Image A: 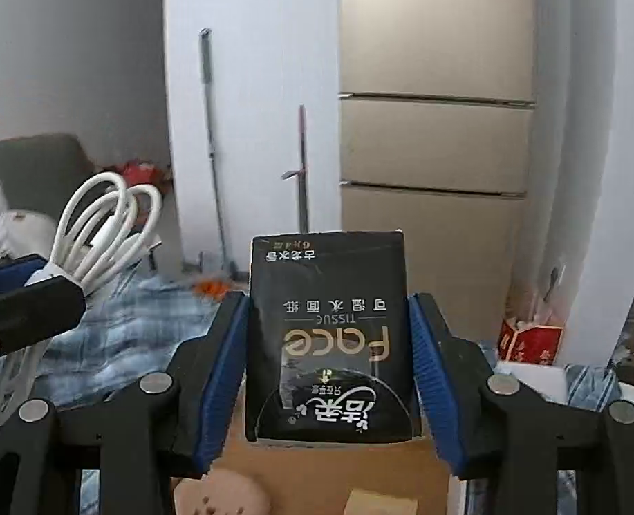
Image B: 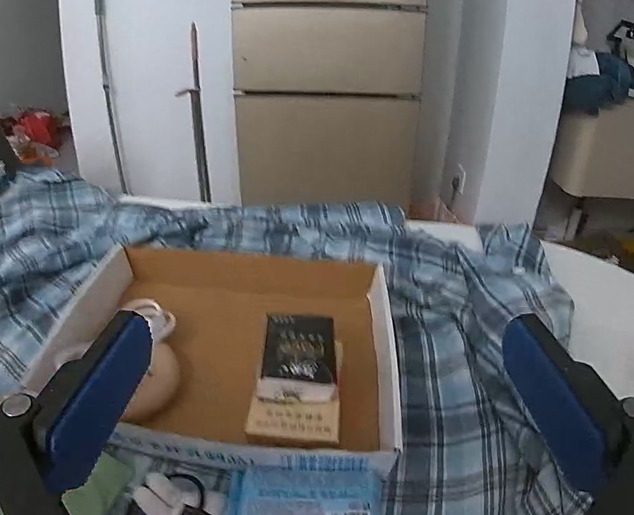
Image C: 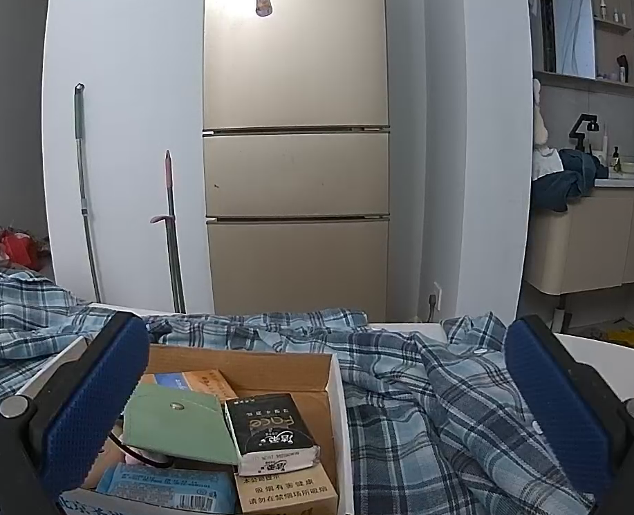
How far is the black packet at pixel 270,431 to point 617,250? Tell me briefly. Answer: 1556 millimeters
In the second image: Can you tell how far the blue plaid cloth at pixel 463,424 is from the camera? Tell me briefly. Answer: I'd estimate 271 millimeters.
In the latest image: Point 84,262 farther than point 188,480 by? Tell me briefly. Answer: Point 84,262 sits 1522 millimeters further back.
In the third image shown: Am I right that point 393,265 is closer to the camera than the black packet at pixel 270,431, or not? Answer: no
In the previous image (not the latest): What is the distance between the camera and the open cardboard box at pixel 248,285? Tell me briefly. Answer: It's about 380 millimeters away.
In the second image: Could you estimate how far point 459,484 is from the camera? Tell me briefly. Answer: That's 232 millimeters.
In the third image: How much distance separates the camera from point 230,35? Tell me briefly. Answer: Point 230,35 sits about 1039 millimeters away.
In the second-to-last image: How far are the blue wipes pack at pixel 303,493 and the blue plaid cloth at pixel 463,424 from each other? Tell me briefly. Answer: Estimated: 126 millimeters.
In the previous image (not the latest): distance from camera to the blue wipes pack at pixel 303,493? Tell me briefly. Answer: Its depth is about 208 millimeters.
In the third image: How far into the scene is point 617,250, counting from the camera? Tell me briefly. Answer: Close to 1300 millimeters.
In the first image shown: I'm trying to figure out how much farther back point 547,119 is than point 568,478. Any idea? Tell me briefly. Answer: 1116 millimeters behind.
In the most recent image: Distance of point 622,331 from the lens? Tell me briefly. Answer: The depth is 1777 millimeters.
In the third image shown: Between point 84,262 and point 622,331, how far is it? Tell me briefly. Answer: approx 2663 millimeters
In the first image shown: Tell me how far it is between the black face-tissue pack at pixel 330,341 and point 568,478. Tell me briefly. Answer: approx 307 millimeters
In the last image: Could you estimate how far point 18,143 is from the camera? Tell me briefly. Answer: 2695 millimeters.
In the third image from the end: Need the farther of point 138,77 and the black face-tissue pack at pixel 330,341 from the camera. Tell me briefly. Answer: The more distant is point 138,77.
